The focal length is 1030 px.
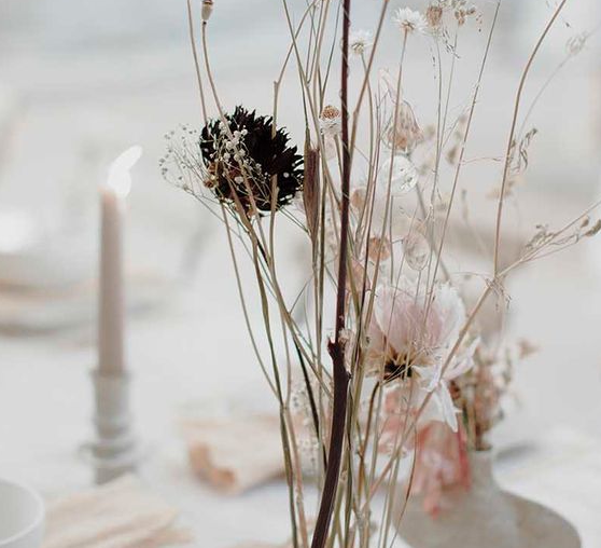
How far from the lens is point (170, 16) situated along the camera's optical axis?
132 inches

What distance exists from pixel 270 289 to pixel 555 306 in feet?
10.6

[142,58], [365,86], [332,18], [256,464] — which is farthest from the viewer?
[142,58]

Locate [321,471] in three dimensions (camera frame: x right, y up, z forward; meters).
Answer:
(0.01, -0.12, 0.61)

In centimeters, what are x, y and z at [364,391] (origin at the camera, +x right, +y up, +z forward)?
(4, -7, 61)

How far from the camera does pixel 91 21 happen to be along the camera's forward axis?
10.8 feet

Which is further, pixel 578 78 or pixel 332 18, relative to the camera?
pixel 578 78

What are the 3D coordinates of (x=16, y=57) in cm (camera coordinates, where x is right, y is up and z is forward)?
(-90, 68, 328)

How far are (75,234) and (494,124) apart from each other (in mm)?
3281

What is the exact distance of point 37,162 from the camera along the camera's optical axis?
372cm

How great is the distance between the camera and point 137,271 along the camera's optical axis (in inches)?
60.9

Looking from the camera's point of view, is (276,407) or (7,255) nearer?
(276,407)

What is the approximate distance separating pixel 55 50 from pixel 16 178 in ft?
1.43

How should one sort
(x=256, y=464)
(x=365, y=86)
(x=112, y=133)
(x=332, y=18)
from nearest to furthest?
(x=365, y=86)
(x=256, y=464)
(x=332, y=18)
(x=112, y=133)

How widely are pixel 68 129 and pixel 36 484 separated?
2.82 m

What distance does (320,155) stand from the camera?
0.53m

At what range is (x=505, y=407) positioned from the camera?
107 cm

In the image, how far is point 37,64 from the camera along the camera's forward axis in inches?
132

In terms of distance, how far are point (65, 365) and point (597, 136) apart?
3.61 metres

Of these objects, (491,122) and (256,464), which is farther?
(491,122)

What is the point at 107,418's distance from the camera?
0.99 metres

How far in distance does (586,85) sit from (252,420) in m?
3.64

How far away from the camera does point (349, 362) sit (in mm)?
557
